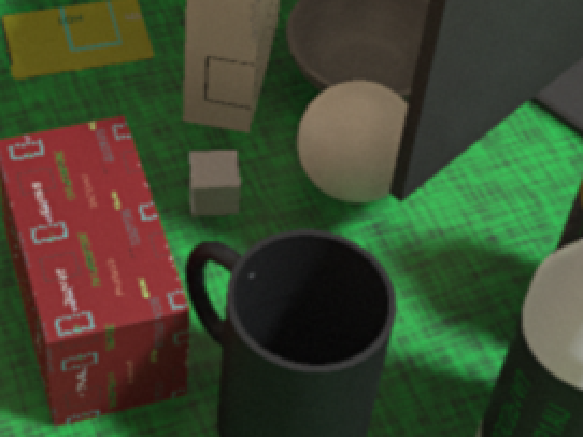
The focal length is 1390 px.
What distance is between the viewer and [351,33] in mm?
855

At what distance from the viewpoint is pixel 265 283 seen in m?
0.650

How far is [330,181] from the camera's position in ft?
2.448

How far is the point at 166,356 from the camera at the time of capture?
0.662 m

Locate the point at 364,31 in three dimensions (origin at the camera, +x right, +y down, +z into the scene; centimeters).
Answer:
(4.5, -11.6, 85.6)

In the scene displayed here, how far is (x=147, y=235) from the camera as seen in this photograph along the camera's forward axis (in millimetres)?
660

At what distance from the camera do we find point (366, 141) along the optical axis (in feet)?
2.399

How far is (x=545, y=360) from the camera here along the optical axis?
0.588 meters

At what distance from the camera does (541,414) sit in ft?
2.010

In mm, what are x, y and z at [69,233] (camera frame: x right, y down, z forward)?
(-105, 7, 657)

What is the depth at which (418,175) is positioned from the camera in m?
0.665
